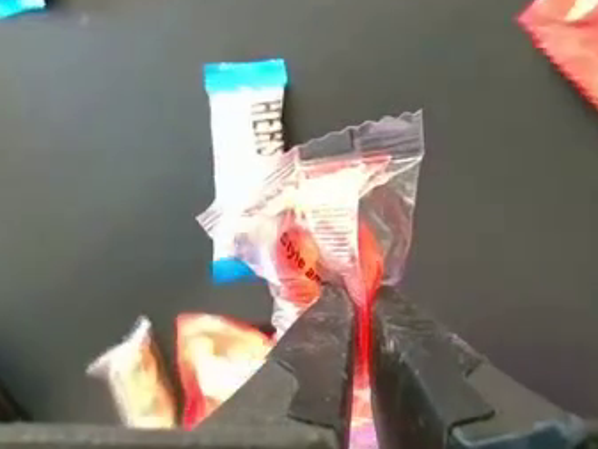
From the viewpoint of this photo, the spot at pixel (39,109) is 28 cm away.
The 3D distance between the spot at pixel (574,236) and the spot at pixel (39,109) comes to 25 cm.
The blue-and-white candy at pixel (247,158) and the spot at pixel (538,213) are 12 cm apart.
The spot at pixel (432,23) lies at roughly 22 cm from the camera.
The depth of the blue-and-white candy at pixel (247,158) is 25 cm.
The spot at pixel (597,387) sits 23 cm from the camera.
For the spot at pixel (574,236) versus the spot at pixel (126,332), closer to the camera is the spot at pixel (574,236).
The spot at pixel (547,98) sits 21 cm from the camera.
